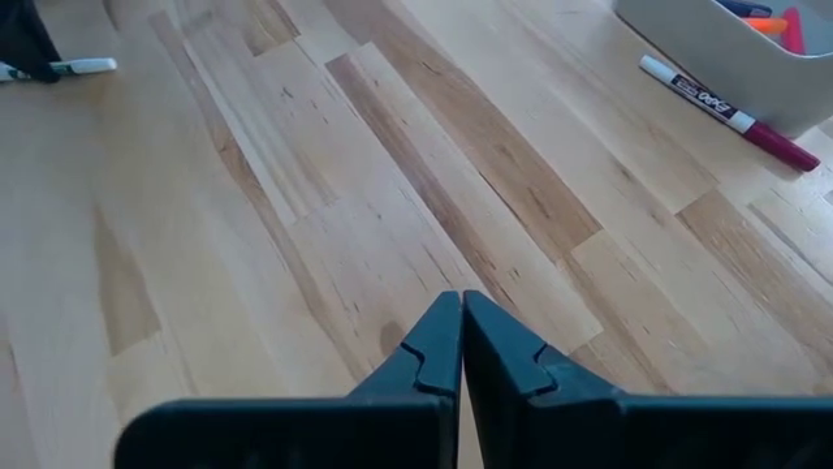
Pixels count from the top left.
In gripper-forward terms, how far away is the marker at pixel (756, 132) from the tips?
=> Still 20.0 centimetres.
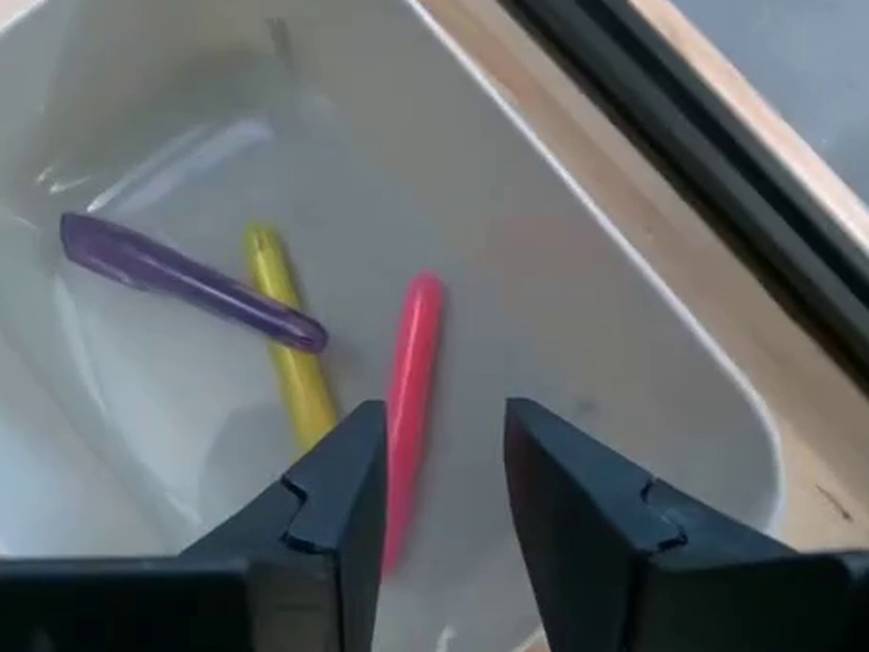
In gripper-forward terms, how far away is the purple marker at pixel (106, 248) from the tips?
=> Still 8.2 centimetres.
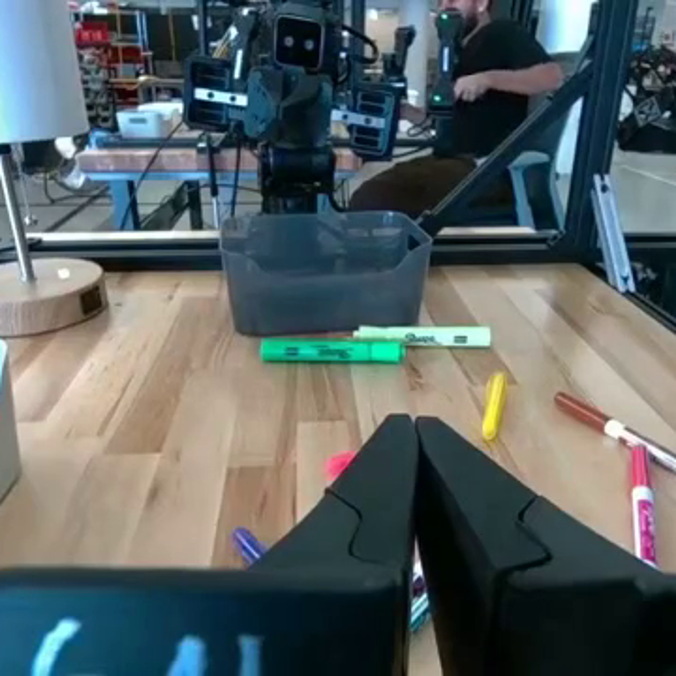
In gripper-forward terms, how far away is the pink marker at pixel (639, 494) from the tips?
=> Still 20.1 centimetres.
